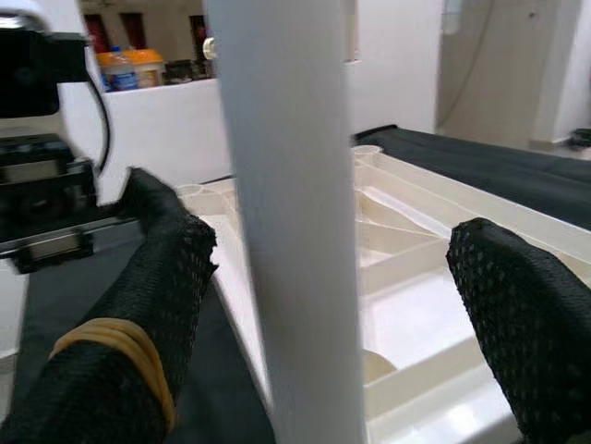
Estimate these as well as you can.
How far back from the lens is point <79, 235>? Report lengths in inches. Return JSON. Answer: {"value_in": 7.8}
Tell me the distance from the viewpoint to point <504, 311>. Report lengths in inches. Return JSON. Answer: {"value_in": 2.9}
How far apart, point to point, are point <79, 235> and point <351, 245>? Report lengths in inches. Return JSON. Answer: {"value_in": 6.6}
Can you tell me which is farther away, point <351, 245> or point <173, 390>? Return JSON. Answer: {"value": "point <351, 245>"}
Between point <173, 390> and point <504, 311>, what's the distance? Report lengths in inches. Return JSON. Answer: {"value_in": 2.6}
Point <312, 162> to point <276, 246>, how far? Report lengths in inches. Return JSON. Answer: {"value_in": 0.8}
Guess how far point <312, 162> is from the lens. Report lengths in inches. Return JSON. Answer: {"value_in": 3.3}
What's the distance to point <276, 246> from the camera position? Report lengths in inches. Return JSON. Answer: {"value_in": 3.4}
